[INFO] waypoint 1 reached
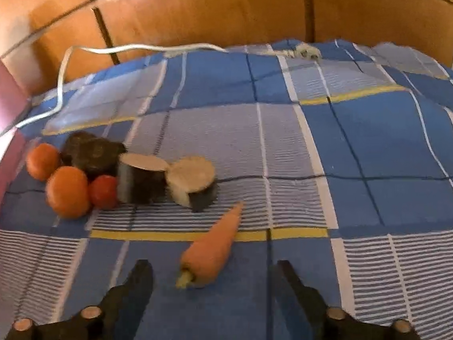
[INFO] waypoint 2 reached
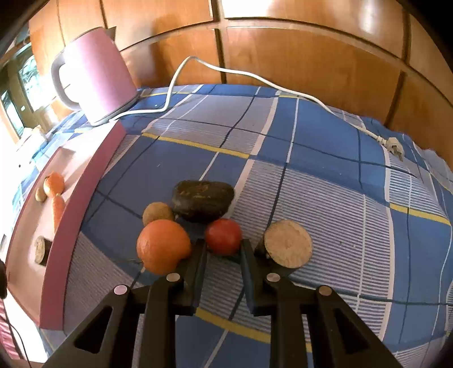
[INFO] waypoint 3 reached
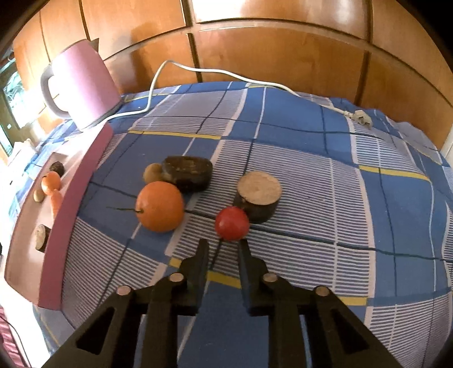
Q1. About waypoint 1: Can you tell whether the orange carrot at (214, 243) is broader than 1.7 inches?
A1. No.

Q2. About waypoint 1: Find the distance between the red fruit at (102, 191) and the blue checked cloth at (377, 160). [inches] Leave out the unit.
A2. 8.4

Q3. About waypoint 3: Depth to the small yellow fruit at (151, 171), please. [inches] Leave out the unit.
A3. 6.1

